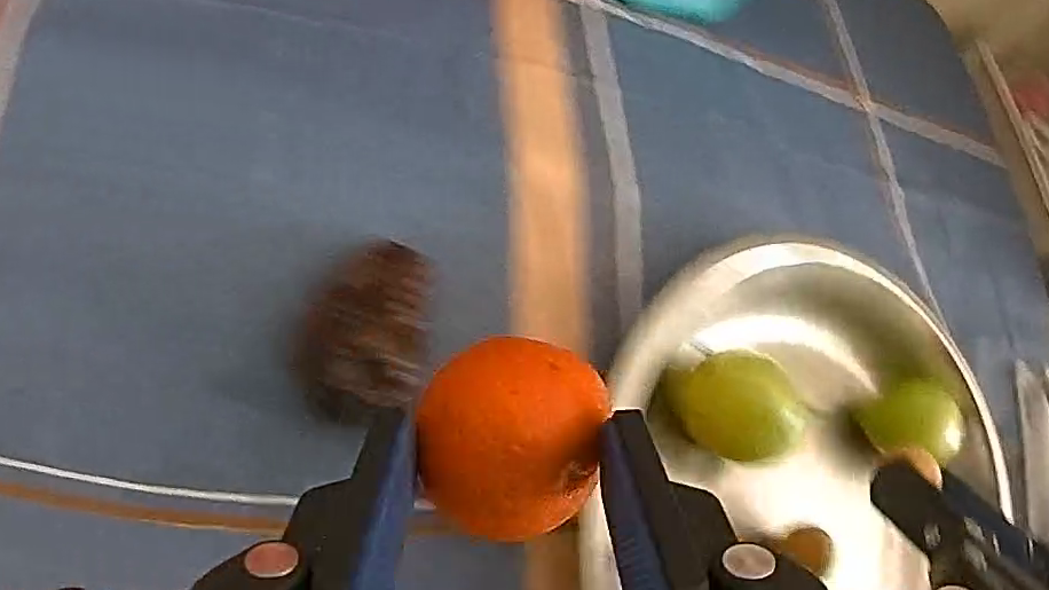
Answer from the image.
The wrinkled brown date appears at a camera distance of 18 centimeters.
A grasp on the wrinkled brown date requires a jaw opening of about 3 centimeters.
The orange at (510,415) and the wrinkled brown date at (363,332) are 8 centimeters apart.
